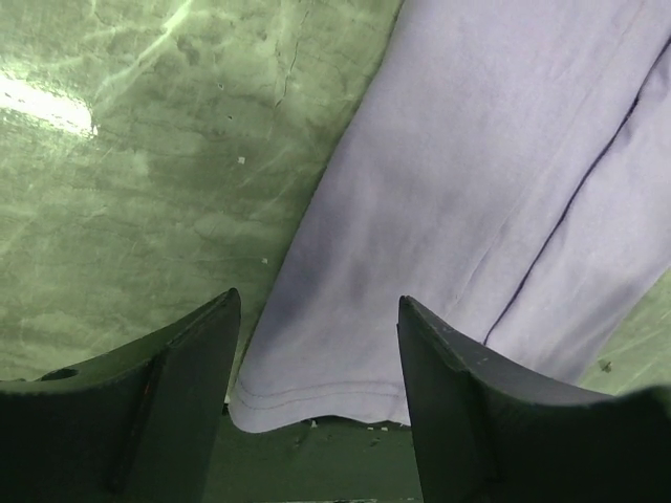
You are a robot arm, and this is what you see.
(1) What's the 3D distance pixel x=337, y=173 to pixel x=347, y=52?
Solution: 4.4cm.
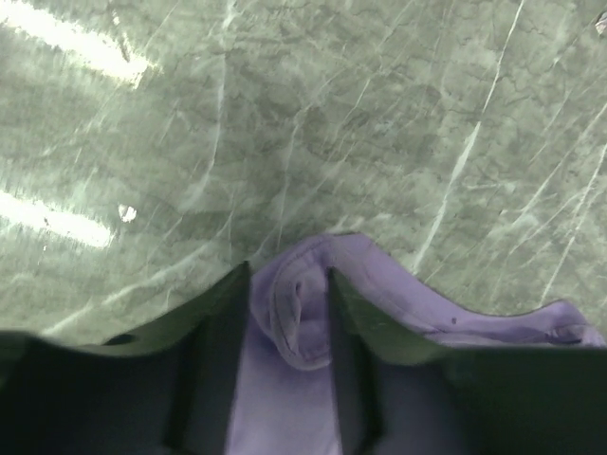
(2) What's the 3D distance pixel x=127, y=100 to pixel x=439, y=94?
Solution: 13.8cm.
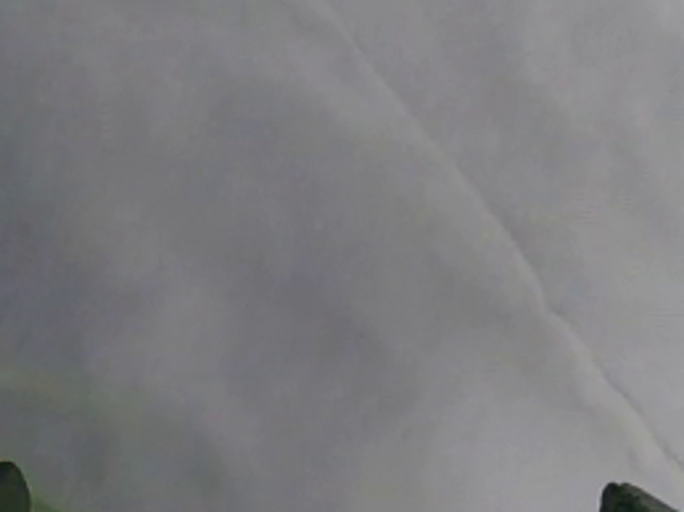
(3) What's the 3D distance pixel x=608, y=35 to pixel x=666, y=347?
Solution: 8.3cm.
